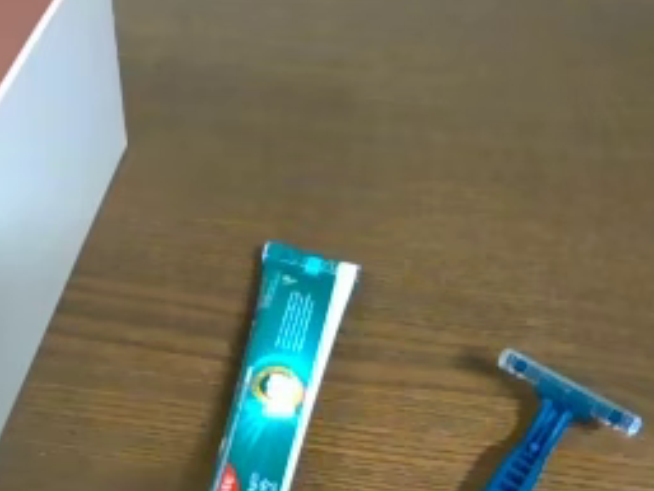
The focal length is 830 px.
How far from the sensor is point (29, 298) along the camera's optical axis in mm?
253

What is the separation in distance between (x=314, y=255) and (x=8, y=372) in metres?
0.11

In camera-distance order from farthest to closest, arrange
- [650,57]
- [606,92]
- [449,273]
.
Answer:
[650,57] > [606,92] > [449,273]

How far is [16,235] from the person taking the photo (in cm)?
23.6

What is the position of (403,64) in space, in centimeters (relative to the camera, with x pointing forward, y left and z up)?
(41.1, -3.5, 8.6)

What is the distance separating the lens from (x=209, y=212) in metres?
0.32

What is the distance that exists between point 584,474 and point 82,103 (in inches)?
7.93

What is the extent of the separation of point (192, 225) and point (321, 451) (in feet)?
0.36

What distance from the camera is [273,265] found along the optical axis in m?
0.29

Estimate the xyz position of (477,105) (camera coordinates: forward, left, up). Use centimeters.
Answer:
(39.0, -6.7, 6.3)

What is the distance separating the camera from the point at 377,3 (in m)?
0.45

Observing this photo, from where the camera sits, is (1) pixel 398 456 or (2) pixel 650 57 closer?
(1) pixel 398 456

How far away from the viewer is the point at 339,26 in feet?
1.42

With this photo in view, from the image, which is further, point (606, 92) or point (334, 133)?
point (606, 92)

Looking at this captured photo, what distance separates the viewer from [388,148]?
362 millimetres

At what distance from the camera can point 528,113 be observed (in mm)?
388

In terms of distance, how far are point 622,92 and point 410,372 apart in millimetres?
204

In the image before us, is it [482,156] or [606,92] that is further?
[606,92]

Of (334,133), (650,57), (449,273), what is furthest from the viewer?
(650,57)

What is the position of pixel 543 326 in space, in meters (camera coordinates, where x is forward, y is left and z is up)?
(0.296, -0.074, -0.029)

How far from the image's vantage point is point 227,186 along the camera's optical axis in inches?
13.19

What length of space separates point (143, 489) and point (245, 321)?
0.237 ft

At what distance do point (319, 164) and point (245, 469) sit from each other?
6.34 inches
